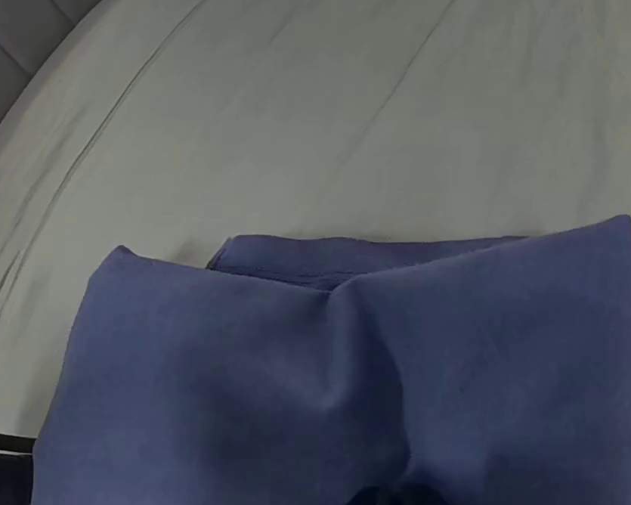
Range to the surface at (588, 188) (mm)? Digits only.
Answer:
132
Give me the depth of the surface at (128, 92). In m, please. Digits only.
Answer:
0.347
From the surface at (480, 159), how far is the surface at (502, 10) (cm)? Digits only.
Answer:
11.6
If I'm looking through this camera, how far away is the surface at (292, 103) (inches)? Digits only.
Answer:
8.9
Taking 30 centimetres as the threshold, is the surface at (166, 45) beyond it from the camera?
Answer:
yep
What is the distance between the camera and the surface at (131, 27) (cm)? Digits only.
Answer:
47.5
